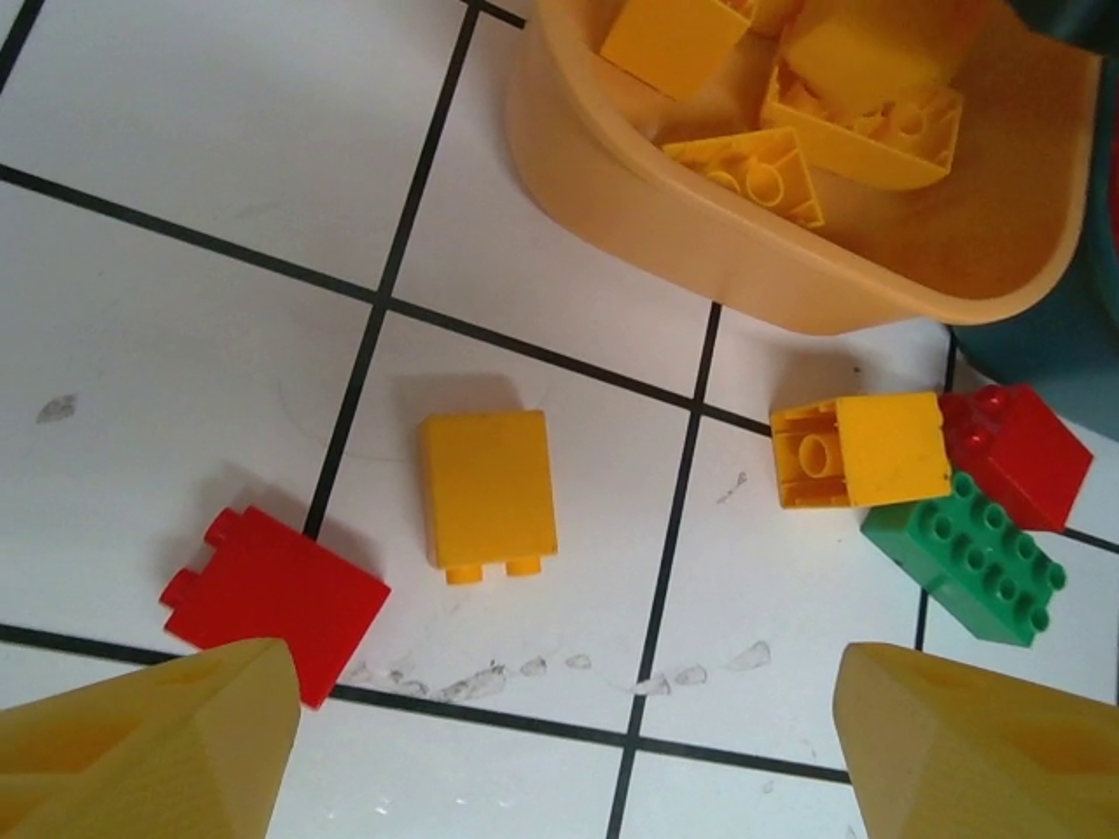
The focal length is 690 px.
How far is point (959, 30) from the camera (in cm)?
20.3
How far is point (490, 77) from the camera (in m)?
0.207
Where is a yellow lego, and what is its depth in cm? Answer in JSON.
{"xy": [488, 492], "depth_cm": 17.5}
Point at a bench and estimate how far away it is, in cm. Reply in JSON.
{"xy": [175, 280], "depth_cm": 17.1}
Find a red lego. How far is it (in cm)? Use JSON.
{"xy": [275, 603], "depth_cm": 15.5}
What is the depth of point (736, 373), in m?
0.222
